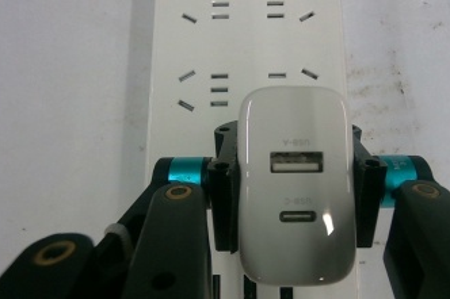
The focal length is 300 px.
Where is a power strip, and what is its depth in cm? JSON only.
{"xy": [236, 46], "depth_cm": 13.1}
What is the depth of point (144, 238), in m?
0.06
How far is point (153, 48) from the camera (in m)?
0.13
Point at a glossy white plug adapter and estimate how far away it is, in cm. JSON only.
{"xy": [296, 219], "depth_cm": 8.5}
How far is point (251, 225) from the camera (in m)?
0.09
